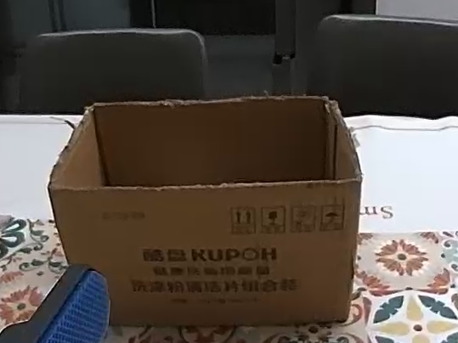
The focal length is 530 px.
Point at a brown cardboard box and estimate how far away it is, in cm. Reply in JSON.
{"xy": [217, 212], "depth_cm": 36.2}
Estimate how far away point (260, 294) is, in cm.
40.3
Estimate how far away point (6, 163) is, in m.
0.673
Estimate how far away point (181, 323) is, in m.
0.417
